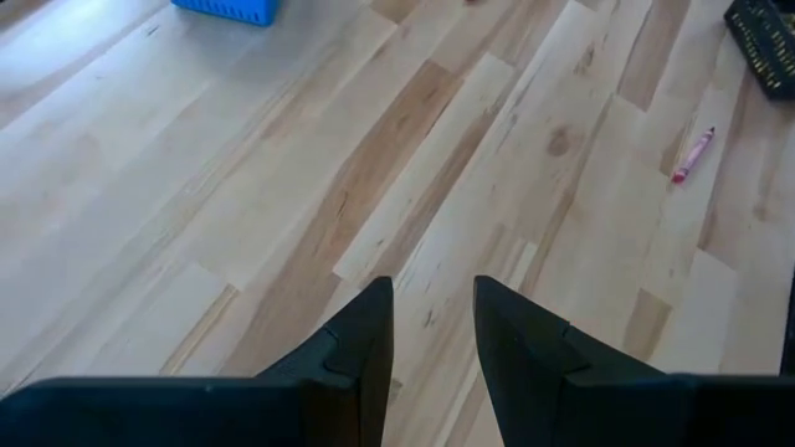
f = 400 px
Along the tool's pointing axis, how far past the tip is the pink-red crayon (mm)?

291 millimetres.

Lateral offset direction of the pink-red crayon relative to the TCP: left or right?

Hmm, right.

